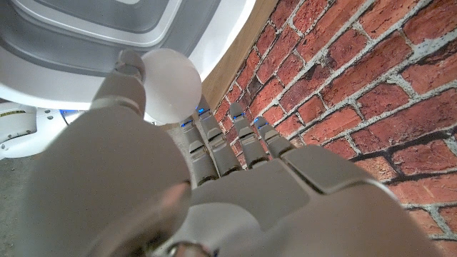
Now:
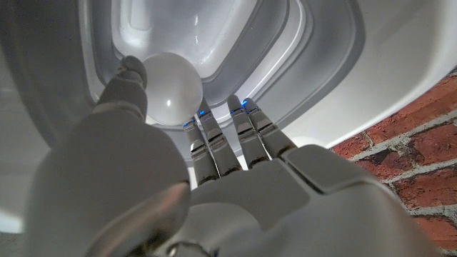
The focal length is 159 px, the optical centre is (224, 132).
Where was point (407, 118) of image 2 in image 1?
[325, 32]
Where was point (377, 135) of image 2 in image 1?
[307, 54]
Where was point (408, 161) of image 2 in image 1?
[328, 70]
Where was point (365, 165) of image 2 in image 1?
[302, 84]
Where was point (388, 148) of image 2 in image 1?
[315, 63]
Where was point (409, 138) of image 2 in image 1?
[327, 50]
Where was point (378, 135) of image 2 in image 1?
[308, 54]
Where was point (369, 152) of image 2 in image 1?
[303, 71]
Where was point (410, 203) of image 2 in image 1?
[329, 103]
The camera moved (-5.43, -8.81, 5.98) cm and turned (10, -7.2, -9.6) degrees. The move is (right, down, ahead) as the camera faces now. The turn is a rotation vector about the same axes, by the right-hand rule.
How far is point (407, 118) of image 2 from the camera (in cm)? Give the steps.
Match in image 1: (325, 32)
Lens distortion: small, but non-square pixels can throw off triangulation
Estimated depth ≈ 34.6 cm
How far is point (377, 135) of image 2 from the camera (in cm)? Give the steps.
Match in image 1: (307, 54)
Lens distortion: small, but non-square pixels can throw off triangulation
Estimated depth ≈ 39.4 cm
